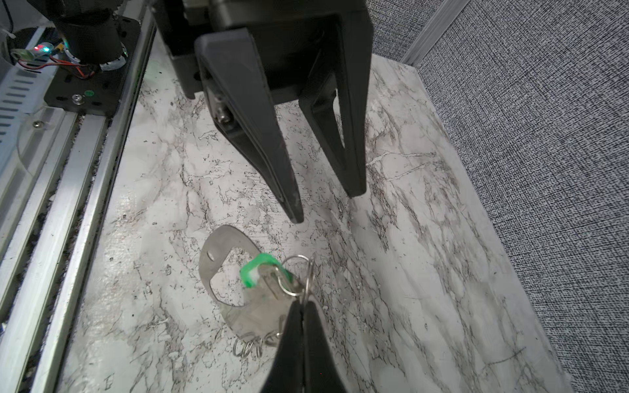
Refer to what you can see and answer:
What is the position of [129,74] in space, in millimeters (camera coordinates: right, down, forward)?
(-270, -164, 338)

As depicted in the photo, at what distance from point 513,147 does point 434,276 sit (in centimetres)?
37.3

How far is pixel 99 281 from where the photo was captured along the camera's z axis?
226 millimetres

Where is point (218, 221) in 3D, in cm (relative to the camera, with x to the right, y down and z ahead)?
(-11.5, 4.2, 29.3)

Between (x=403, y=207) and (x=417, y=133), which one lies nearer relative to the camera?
(x=403, y=207)

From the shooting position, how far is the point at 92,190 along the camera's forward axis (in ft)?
0.847

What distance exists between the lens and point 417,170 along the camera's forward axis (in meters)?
0.491

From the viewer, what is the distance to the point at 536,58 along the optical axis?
0.478 metres

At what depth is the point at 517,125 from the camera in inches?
19.88

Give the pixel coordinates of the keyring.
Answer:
[218, 259]

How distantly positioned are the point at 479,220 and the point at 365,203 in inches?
11.76

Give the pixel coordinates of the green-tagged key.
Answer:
(254, 270)

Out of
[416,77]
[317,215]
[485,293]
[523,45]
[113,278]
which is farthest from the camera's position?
[416,77]

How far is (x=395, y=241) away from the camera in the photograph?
38.2 centimetres

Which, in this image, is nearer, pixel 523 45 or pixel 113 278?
pixel 113 278

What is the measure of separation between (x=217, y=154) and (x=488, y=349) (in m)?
0.519

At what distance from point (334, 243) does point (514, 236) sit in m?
0.454

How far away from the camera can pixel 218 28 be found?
89 millimetres

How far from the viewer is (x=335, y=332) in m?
0.283
